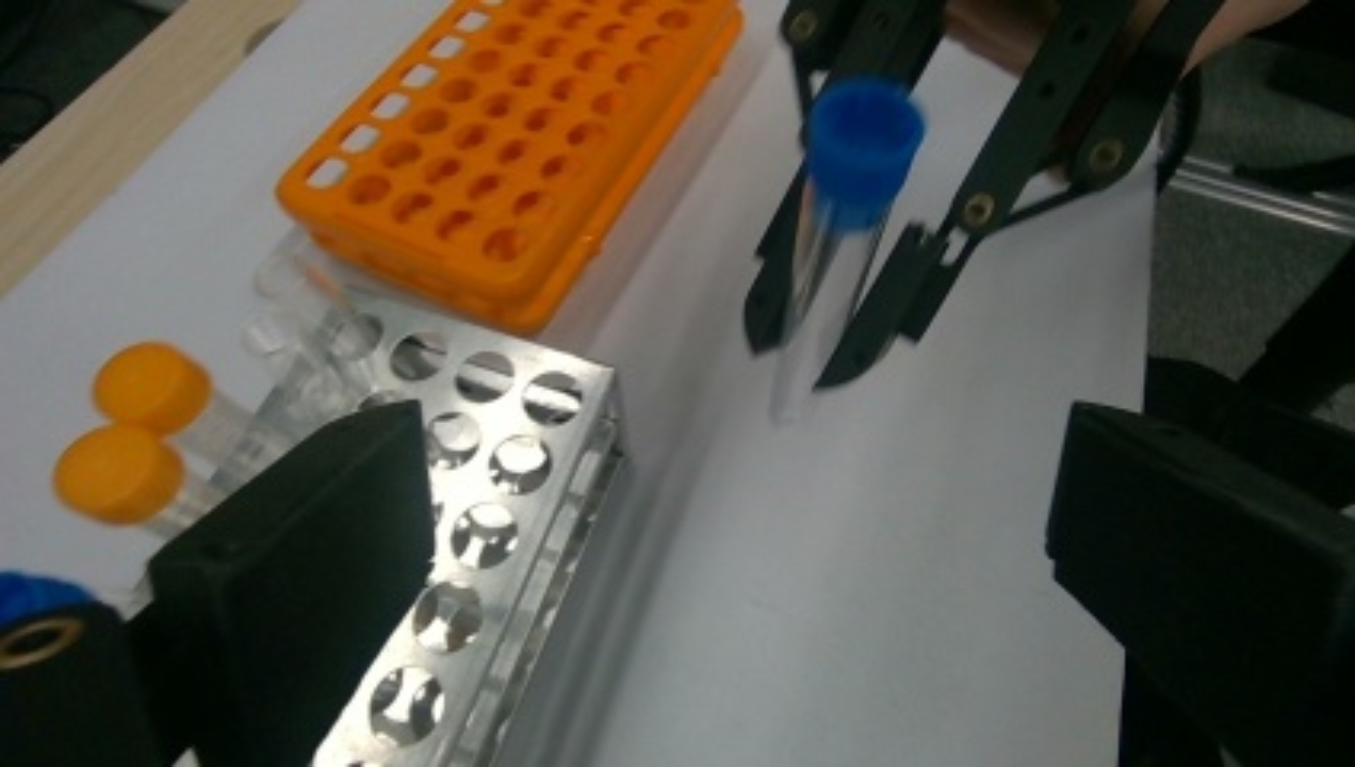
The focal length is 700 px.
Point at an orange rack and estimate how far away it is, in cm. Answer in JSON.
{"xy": [464, 183], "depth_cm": 29.0}
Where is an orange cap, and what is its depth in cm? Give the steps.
Position in the image: (119, 471)
Opposite edges: (119, 426), (119, 522)
Size in the image = 522 − 426 = 96 px
Physical size ≈ 2.1 cm
Distance from the camera = focal length × physical size ÷ size in the image = 700 × 2.1 ÷ 96 = 15.3 cm
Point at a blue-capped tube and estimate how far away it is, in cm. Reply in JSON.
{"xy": [867, 129], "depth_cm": 10.4}
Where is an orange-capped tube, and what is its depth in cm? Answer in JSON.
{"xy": [158, 394], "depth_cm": 15.6}
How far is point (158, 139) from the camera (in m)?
0.397
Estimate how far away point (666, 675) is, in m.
0.249
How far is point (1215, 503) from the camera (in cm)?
6.8
